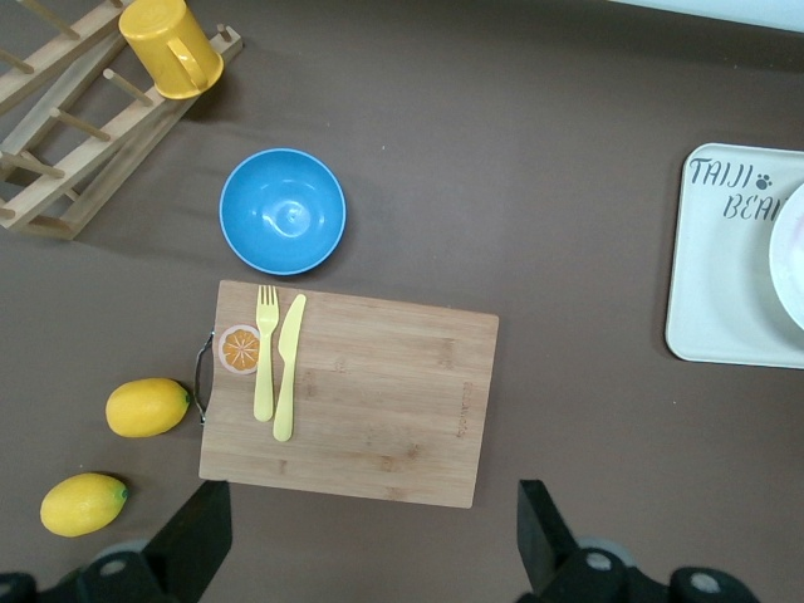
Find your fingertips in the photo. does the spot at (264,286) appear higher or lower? In the photo, the spot at (264,286) appears higher than the fingertips.
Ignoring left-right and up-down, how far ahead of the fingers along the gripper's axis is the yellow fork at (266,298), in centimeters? 40.2 centimeters more.
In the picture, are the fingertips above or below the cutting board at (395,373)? The fingertips appear below the cutting board at (395,373) in the picture.
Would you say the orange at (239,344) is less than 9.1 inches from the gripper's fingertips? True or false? False.
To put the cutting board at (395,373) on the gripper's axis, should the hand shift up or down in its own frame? Shift down.
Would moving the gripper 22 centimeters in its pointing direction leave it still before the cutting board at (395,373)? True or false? True.
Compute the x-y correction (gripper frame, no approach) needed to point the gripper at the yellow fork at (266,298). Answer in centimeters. Move 15.1 centimeters to the left and 3.7 centimeters up.
